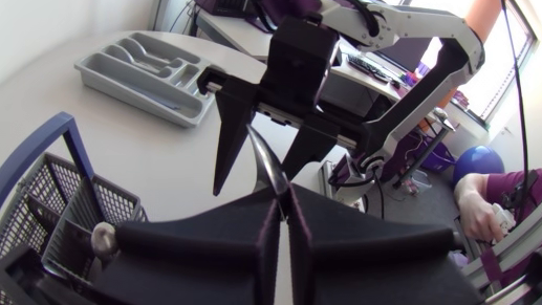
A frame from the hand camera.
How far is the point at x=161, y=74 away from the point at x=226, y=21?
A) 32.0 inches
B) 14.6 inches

A

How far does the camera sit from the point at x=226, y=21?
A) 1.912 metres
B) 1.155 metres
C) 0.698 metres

B

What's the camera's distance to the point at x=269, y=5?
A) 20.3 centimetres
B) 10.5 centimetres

A

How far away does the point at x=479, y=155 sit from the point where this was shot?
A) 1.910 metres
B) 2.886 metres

A

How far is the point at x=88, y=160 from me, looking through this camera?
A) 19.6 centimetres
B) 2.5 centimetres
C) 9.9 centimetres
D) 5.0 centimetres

A

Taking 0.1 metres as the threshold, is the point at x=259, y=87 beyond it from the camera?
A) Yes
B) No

A

